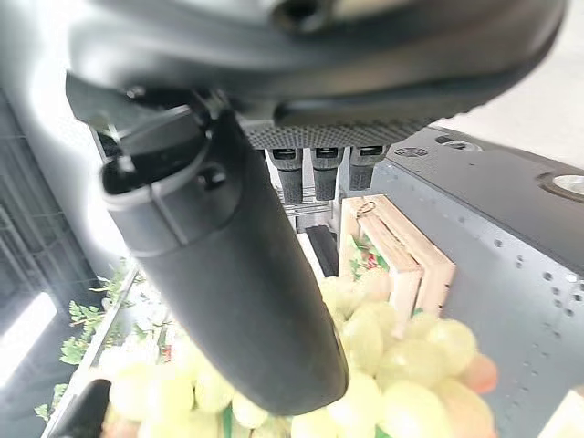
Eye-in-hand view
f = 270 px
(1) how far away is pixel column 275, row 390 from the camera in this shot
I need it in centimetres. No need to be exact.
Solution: ~7 centimetres
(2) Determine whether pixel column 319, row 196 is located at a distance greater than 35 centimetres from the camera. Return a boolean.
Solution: false
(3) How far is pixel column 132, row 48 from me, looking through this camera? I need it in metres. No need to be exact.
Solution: ~0.04 metres
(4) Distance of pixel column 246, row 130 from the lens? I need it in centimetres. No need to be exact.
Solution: ~7 centimetres
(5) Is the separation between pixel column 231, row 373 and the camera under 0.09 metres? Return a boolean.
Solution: true
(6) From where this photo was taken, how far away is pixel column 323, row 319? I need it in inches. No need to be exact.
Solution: ~3 inches
